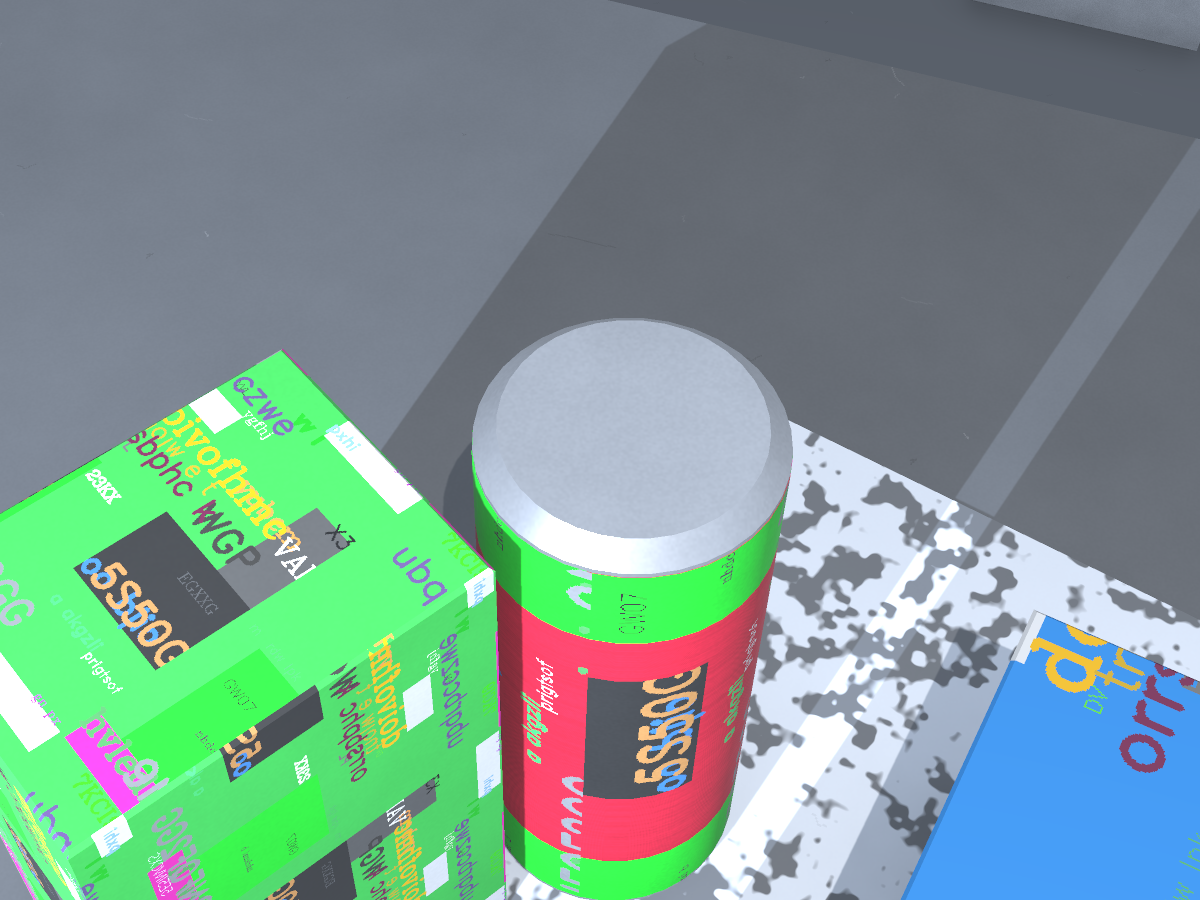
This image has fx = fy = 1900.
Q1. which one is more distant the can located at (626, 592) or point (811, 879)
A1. point (811, 879)

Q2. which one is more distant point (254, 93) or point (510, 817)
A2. point (254, 93)

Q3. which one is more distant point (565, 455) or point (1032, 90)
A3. point (1032, 90)

